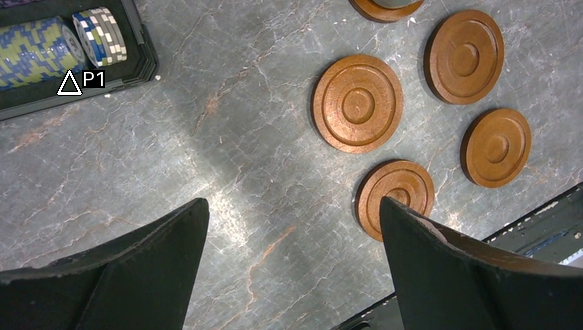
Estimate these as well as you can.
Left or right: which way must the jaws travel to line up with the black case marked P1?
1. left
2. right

1

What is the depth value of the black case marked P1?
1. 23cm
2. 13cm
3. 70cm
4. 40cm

1

